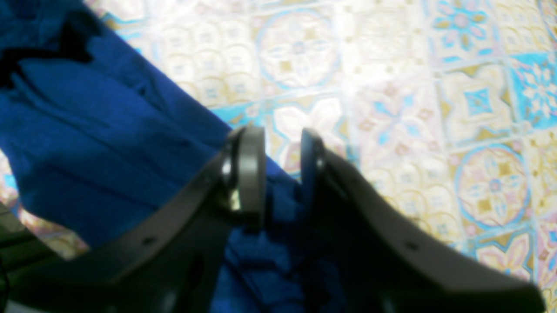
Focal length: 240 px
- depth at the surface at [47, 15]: 8.4 inches
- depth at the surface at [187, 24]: 9.3 inches
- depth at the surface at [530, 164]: 10.0 inches
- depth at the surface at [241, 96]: 9.3 inches
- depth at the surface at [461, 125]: 9.9 inches
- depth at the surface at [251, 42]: 9.4 inches
